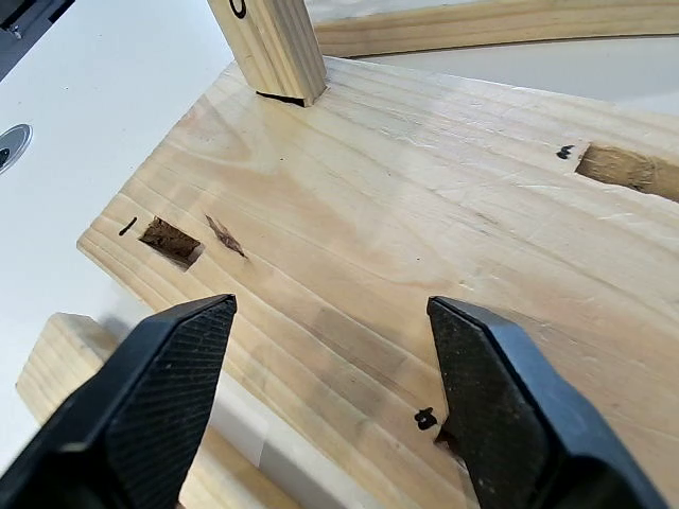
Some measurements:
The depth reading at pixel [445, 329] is 0.090 m.
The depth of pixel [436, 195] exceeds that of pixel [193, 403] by 0.042 m.
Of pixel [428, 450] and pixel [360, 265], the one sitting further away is pixel [360, 265].
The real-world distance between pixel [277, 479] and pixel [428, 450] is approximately 0.058 m.
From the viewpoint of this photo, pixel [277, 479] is 0.114 m away.
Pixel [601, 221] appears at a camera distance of 0.100 m.
